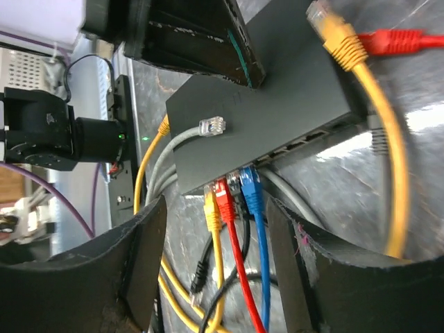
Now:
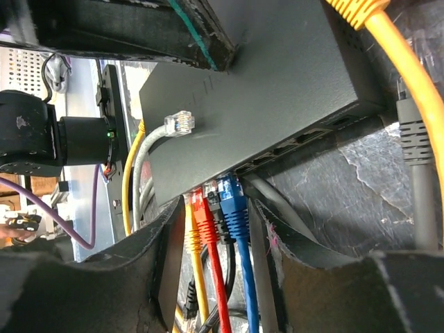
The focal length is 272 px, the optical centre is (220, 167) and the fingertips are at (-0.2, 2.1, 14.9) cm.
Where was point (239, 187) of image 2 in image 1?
[256, 175]
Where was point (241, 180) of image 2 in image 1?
[257, 171]
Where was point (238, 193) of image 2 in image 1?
[256, 180]
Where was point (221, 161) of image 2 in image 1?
[245, 155]
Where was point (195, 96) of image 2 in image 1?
[225, 106]
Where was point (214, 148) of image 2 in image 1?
[240, 145]
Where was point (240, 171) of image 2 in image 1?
[258, 163]
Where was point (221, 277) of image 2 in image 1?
[238, 247]
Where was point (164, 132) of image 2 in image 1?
[198, 132]
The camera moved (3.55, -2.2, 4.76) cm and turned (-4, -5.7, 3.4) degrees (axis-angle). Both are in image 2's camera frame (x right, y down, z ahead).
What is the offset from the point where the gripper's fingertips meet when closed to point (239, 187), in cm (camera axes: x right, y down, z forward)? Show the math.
Same point in image 1: (256, 175)
Lens distortion: small
Without the rotation = (256, 175) rotated by (4, 5.7, -3.4) degrees = (284, 153)
Disparity in x = 284 − 239 = 45 px
Pixels from centre = 284 − 220 = 64 px
Depth = (focal length × move right − pixels from centre × move ahead) / disparity = (272 × 3.55 − 64 × 4.76) / 45 = (965.6 − 304.64) / 45 = 660.96 / 45 = 14.7 cm
Right of the camera = (x − centre x) × depth / focal length = (239 − 220) × 14.7 / 272 = 1.0 cm
Down from the camera = (y − centre y) × depth / focal length = (187 − 167) × 14.7 / 272 = 1.1 cm
From the fingertips = (right, down, depth) − fingertips = (1.0, 1.1, 14.7) − (-0.2, 2.1, 14.9) = (1.2, -1.0, -0.2) cm
Between the fingers? maybe
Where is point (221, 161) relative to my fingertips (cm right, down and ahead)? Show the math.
Same point in image 1: (245, 155)
Lens distortion: small
Without the rotation = (245, 155) rotated by (4, 5.7, -3.4) degrees = (272, 133)
Disparity in x = 272 − 221 = 51 px
Pixels from centre = 272 − 220 = 52 px
Depth = (focal length × move right − pixels from centre × move ahead) / disparity = (272 × 3.55 − 52 × 4.76) / 51 = (965.6 − 247.52) / 51 = 718.08 / 51 = 14.1 cm
Right of the camera = (x − centre x) × depth / focal length = (221 − 220) × 14.1 / 272 = 0.1 cm
Down from the camera = (y − centre y) × depth / focal length = (161 − 167) × 14.1 / 272 = -0.3 cm
From the fingertips = (right, down, depth) − fingertips = (0.1, -0.3, 14.1) − (-0.2, 2.1, 14.9) = (0.3, -2.4, -0.8) cm
Between the fingers? no
